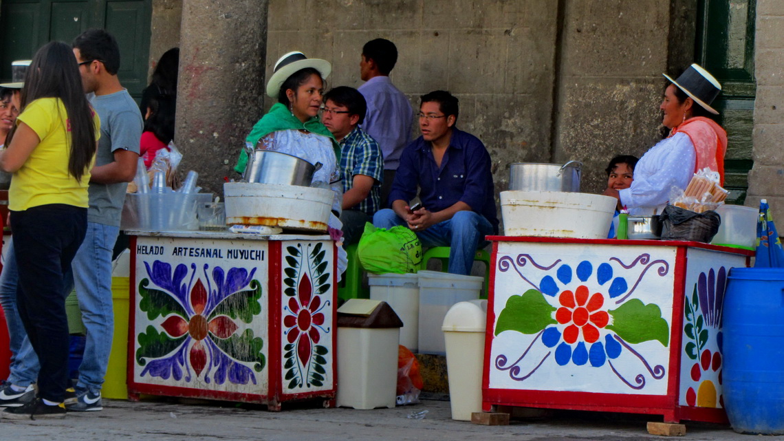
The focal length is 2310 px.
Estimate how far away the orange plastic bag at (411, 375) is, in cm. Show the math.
Endpoints: (405, 346), (402, 405)
True size ≈ 30.7 cm
Size in the image = √((405 - 402)² + (405 - 346)²) = 59 px
Depth = focal length × true size / size in the image = 2310 × 30.7 / 59 = 1202.0 cm
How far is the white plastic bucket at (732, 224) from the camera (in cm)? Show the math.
Endpoints: (712, 239), (756, 245)
True size ≈ 20.6 cm
Size in the image = √((756 - 712)² + (245 - 239)²) = 44 px
Depth = focal length × true size / size in the image = 2310 × 20.6 / 44 = 1081.5 cm
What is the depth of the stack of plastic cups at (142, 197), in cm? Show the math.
Endpoints: (141, 158), (141, 227)
True size ≈ 34.0 cm
Size in the image = 227 - 158 = 69 px
Depth = focal length × true size / size in the image = 2310 × 34.0 / 69 = 1138.3 cm
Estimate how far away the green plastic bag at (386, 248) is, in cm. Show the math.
Endpoints: (357, 248), (422, 248)
True size ≈ 36.7 cm
Size in the image = 422 - 357 = 65 px
Depth = focal length × true size / size in the image = 2310 × 36.7 / 65 = 1304.3 cm
